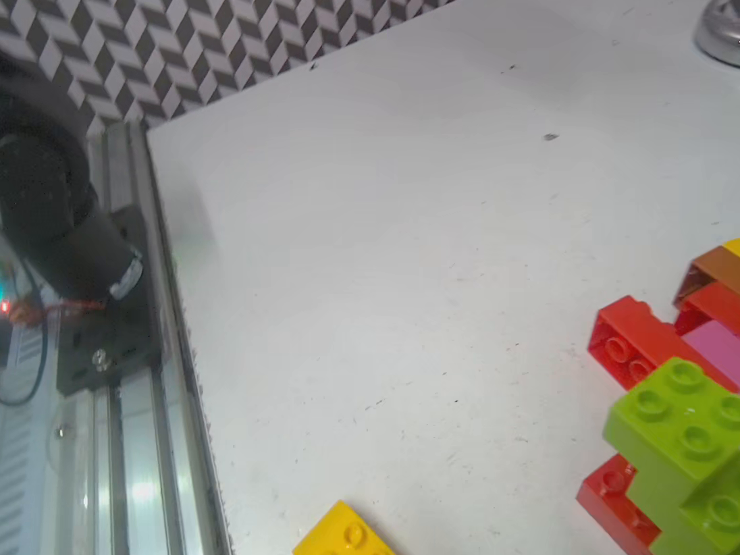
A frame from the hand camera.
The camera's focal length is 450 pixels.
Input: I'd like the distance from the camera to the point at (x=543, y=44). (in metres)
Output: About 0.49 m from the camera.
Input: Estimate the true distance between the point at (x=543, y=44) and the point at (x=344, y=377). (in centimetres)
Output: Close to 40 cm.
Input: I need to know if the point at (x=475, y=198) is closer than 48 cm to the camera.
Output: yes
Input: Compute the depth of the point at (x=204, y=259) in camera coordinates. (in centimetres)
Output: Maybe 34 cm.
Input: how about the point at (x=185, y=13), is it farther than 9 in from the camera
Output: yes
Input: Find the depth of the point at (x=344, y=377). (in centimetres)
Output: Roughly 26 cm from the viewpoint.
